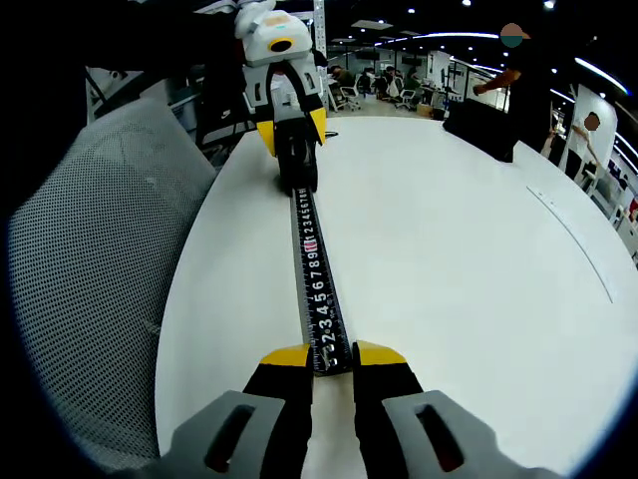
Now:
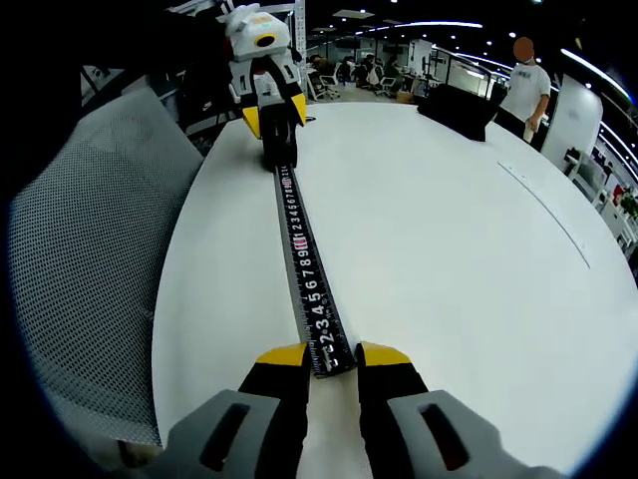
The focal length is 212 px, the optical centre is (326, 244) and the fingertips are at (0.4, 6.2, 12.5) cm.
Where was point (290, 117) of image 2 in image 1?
[308, 134]
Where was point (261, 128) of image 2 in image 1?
[276, 145]
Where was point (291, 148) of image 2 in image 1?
[310, 169]
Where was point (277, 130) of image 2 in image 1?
[294, 149]
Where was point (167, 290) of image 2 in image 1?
[175, 304]
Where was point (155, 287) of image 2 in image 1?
[162, 303]
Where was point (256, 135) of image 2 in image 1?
[271, 152]
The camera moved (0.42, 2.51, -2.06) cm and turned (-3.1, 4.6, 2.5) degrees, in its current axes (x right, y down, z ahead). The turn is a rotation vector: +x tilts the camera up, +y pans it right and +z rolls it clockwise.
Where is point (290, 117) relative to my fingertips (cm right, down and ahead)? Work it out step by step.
Same point in image 1: (308, 134)
Lens distortion: too large to triangulate
Depth by eye ≈ 24.2 cm
Right of the camera ≈ -4.8 cm
Down from the camera ≈ -16.9 cm
From the fingertips = (right, down, depth) - fingertips = (-4.8, -16.9, 24.2) - (0.4, 6.2, 12.5) = (-5.2, -23.1, 11.7) cm
If I closed now, would that point be between the fingertips? no
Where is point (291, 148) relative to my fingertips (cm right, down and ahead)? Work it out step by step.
Same point in image 1: (310, 169)
Lens distortion: small
Corrected for the turn = (310, 169) rotated by (3.1, -4.6, -2.5) degrees = (289, 156)
Disparity in y = 156 - 148 = 8 px, too small to triangulate
Depth by eye ≈ 25.2 cm
Right of the camera ≈ -4.6 cm
Down from the camera ≈ -12.5 cm
From the fingertips = (right, down, depth) - fingertips = (-4.6, -12.5, 25.2) - (0.4, 6.2, 12.5) = (-5.0, -18.7, 12.7) cm
If I closed now, would that point be between the fingertips? no
